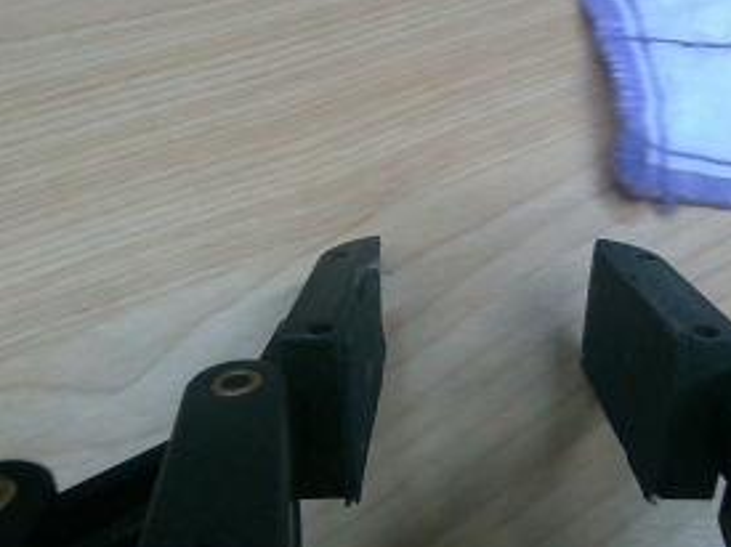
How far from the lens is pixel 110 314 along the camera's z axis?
0.12 metres

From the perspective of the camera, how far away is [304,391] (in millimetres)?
72

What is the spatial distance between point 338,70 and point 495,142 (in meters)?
0.04

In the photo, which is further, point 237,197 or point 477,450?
point 237,197

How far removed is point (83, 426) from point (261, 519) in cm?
7.2

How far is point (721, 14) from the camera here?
0.442 feet

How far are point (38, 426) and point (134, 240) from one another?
0.04m

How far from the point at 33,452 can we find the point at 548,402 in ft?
0.30

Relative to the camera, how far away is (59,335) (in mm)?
118

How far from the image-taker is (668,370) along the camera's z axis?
6.6 centimetres

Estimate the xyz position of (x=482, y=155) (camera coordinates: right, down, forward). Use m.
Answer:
(0.027, -0.027, 0.129)

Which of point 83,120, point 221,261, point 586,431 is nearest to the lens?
point 586,431

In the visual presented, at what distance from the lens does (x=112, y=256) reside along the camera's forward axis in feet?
0.41

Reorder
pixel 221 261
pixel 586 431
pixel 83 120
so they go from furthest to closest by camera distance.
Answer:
pixel 83 120 → pixel 221 261 → pixel 586 431

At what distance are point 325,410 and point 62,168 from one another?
99 millimetres

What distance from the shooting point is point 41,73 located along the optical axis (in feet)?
0.50

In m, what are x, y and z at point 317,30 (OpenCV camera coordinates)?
(-0.012, -0.064, 0.152)

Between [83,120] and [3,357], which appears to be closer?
[3,357]

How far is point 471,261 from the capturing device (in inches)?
4.60

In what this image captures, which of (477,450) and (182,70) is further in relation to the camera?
(182,70)

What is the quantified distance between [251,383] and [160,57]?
0.11m

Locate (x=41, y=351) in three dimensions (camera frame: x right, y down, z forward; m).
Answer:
(-0.061, 0.015, 0.117)

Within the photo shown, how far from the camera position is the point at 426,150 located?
0.13 meters
